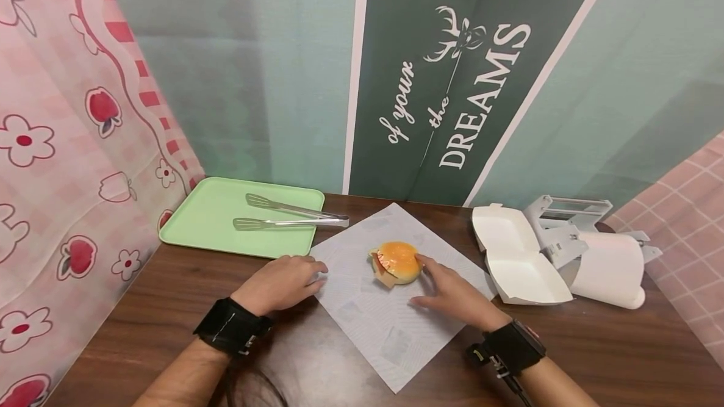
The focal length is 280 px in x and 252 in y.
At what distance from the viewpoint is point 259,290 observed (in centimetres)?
36.3

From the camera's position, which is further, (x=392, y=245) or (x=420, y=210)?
(x=420, y=210)

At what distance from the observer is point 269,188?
659mm

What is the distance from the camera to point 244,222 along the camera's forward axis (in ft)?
1.85

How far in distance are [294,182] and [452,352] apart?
1.645ft

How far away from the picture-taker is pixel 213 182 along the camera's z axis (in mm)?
651

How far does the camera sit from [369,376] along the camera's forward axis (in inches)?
16.23

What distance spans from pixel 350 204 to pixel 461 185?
0.26 meters

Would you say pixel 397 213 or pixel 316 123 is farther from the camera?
pixel 397 213

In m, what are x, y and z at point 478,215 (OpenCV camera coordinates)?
(0.257, 0.030, 0.639)

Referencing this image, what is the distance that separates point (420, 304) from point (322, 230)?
0.830 ft

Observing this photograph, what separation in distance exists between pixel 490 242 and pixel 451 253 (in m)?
0.08

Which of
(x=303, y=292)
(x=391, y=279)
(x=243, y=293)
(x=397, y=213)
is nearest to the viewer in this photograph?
(x=243, y=293)

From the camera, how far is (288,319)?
17.88 inches

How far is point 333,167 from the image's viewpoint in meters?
0.64

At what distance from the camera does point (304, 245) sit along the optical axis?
22.26 inches

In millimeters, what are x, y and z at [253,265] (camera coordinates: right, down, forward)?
(-210, 134, 529)

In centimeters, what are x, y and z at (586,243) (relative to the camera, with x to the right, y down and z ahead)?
(38.4, 7.7, 50.3)

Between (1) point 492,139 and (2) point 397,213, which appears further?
(2) point 397,213

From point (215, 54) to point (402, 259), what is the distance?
19.56 inches

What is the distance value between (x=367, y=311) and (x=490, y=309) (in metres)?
0.20

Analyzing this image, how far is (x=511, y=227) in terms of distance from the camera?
638 millimetres

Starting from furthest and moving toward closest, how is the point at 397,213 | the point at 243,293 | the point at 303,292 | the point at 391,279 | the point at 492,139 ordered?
the point at 397,213
the point at 492,139
the point at 391,279
the point at 303,292
the point at 243,293
